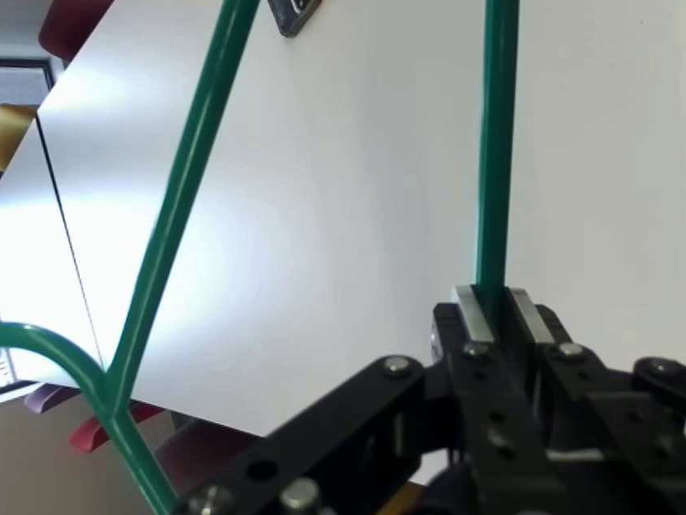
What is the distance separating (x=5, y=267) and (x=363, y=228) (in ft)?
7.07

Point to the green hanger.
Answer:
[498, 129]

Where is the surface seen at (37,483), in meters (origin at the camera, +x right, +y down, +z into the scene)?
(-1.505, 1.118, 2.857)

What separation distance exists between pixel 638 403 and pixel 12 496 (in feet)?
10.97

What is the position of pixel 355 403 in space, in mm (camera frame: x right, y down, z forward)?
(3, 29, 110)

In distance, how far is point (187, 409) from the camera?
1.12 metres

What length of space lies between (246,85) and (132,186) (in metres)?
0.46

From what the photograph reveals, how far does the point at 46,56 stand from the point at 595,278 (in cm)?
362.4

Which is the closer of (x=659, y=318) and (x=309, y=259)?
(x=659, y=318)

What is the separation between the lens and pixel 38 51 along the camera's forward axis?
3.21m

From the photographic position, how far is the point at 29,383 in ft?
10.00

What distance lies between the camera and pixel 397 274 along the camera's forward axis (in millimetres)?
569

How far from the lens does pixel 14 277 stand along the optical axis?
2.18 m

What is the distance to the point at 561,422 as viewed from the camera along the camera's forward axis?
113mm

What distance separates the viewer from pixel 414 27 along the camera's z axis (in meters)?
0.48

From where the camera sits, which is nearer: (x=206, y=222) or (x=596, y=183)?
(x=596, y=183)

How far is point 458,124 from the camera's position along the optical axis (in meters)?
0.47

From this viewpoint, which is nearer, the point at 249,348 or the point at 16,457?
the point at 249,348
